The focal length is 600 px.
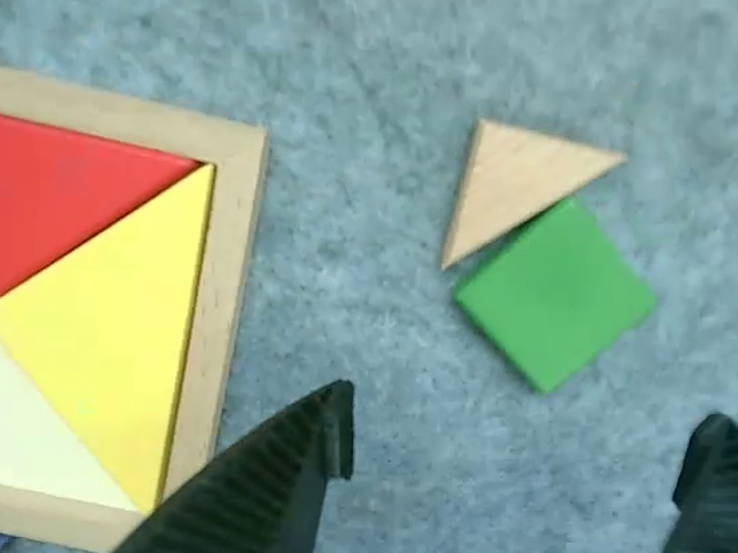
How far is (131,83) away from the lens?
141 millimetres

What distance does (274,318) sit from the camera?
0.155m

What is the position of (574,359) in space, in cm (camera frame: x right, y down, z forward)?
(5.0, 2.0, 14.4)

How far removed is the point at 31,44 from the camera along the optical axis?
0.140 metres

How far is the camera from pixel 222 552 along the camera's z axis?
0.081 meters

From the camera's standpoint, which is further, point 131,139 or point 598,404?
point 598,404

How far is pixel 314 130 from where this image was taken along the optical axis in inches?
5.60

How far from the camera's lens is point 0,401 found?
160mm

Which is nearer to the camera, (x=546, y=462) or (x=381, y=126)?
(x=381, y=126)

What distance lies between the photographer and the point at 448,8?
13.5cm

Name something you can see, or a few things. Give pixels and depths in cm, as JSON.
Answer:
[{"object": "green square", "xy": [555, 294], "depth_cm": 14.0}]

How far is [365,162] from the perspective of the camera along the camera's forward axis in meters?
0.144

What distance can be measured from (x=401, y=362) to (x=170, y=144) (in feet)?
0.250

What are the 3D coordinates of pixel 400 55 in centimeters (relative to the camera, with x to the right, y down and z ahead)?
(0.7, -5.0, 13.7)

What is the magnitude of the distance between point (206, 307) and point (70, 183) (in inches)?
1.58

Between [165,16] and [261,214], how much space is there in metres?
0.048

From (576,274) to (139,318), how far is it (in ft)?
0.339
